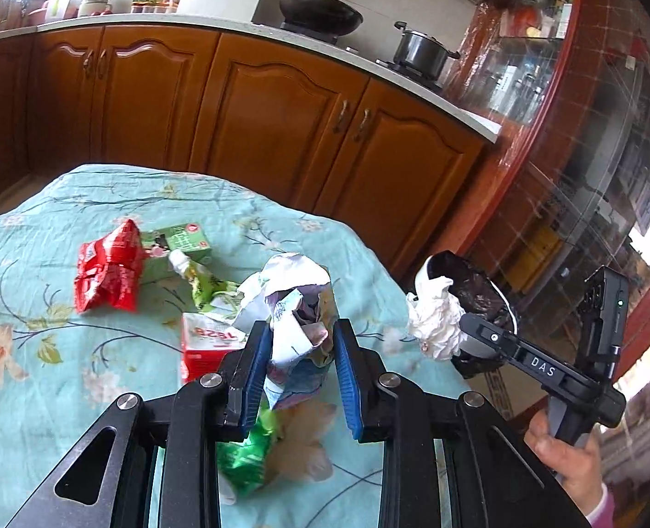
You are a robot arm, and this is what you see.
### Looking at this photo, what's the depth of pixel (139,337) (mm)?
197 millimeters

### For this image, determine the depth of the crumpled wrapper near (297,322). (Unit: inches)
4.0 inches

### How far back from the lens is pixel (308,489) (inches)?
6.3 inches

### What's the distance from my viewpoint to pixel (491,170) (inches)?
33.5 inches

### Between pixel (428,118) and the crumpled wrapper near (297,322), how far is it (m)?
0.878 meters

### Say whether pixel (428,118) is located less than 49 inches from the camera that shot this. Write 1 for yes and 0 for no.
1

